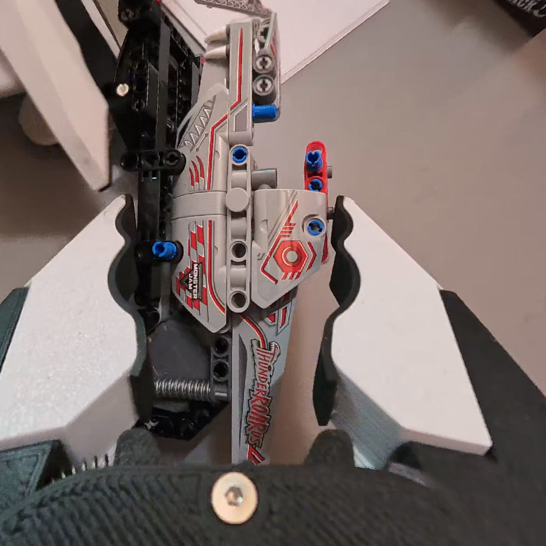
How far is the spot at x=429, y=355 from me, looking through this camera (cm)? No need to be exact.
about 8 cm

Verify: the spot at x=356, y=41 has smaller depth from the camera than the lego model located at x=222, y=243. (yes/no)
no

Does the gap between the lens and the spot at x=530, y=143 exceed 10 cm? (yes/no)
yes

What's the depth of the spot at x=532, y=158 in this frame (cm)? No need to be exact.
about 26 cm

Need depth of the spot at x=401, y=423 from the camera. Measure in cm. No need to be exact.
about 7 cm

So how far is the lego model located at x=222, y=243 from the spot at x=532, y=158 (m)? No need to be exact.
about 0.24 m

